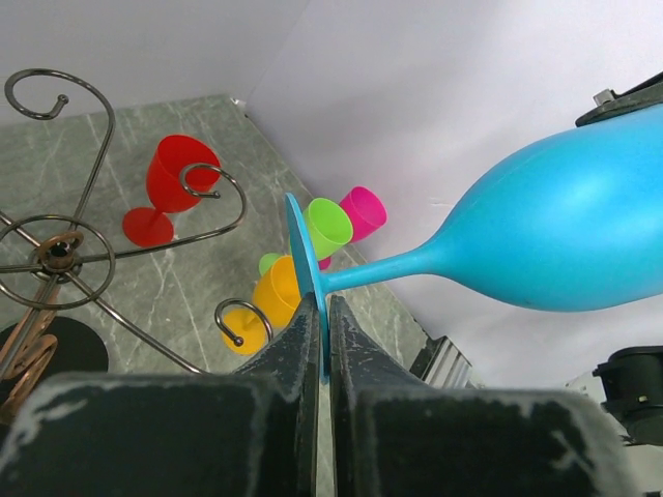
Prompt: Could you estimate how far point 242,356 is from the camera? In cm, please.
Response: roughly 60.2 centimeters

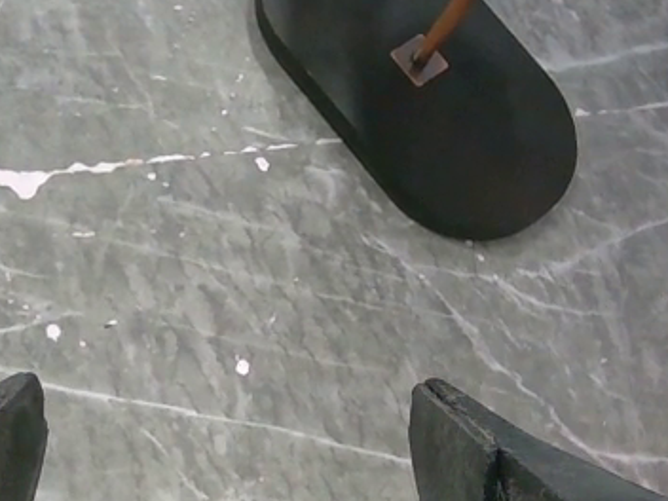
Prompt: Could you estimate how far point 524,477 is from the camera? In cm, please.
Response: roughly 9.4 centimeters

